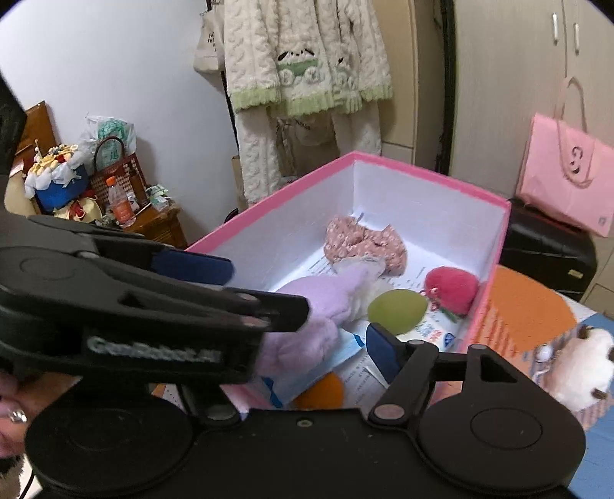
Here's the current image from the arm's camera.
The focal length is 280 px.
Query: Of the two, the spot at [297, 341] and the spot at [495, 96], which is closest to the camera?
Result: The spot at [297, 341].
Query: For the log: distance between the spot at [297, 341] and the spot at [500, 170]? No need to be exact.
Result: Roughly 91 cm.
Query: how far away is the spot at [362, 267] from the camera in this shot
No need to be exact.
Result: Roughly 26 cm.
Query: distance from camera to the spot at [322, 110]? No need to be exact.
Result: Roughly 73 cm.
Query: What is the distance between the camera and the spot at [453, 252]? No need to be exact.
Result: Roughly 32 cm.
